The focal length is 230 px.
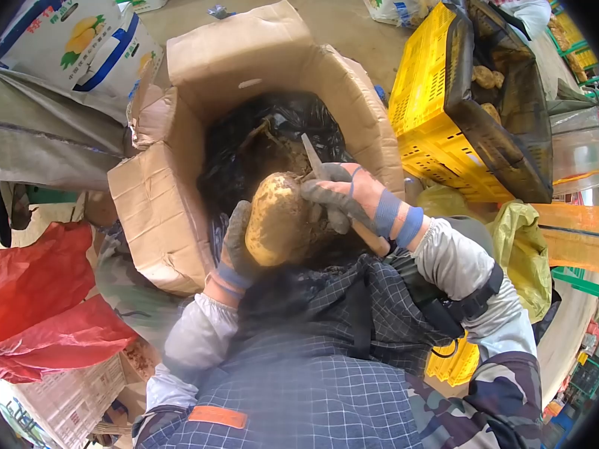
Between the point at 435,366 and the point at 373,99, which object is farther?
the point at 435,366

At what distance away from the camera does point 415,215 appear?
0.242 m

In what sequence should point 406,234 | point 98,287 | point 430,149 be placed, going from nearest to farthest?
point 406,234 < point 98,287 < point 430,149

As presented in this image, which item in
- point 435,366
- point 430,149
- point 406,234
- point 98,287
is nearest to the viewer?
point 406,234

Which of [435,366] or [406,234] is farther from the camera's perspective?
[435,366]

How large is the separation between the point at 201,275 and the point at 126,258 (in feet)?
0.595

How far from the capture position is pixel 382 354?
320 millimetres

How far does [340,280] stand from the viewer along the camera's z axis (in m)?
0.363

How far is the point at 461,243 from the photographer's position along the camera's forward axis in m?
0.228

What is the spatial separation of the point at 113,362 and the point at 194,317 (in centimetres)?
98.5

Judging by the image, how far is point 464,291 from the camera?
0.709ft

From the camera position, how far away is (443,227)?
233mm

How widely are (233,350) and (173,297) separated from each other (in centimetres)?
15.6

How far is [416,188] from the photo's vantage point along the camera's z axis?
73.3 cm

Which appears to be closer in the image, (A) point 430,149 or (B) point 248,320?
(B) point 248,320

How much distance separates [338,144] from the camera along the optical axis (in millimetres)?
515

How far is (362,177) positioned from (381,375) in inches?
9.12

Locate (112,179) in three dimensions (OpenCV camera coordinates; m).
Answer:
(-0.345, -0.086, 0.318)

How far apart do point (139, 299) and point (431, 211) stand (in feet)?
2.610

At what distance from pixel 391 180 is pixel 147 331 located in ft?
1.811

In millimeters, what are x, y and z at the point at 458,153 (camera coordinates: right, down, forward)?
(403, -181, 460)

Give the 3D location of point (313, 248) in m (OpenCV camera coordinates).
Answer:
(0.033, 0.055, 0.528)

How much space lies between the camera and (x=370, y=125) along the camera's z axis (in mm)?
397
